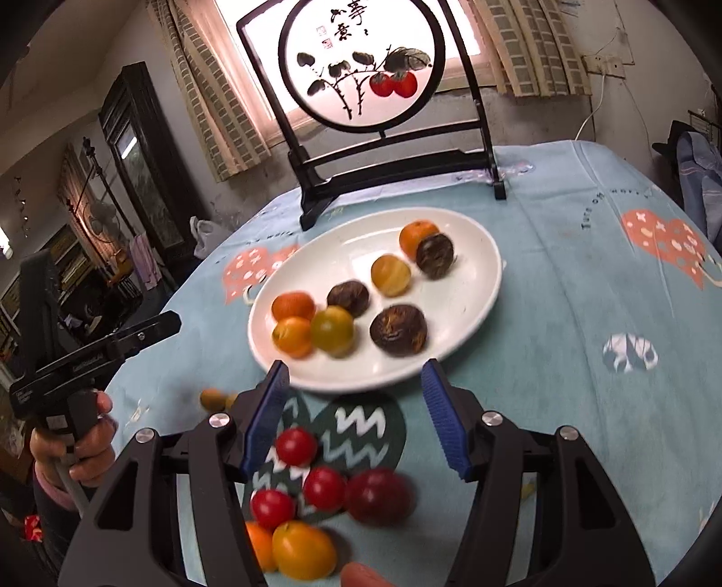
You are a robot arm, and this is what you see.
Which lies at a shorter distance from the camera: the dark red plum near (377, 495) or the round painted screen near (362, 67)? The dark red plum
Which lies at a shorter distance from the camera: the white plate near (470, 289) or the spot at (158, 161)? The white plate near (470, 289)
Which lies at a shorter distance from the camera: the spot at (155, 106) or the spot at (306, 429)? The spot at (306, 429)
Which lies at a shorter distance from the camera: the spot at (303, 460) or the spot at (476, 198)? The spot at (303, 460)
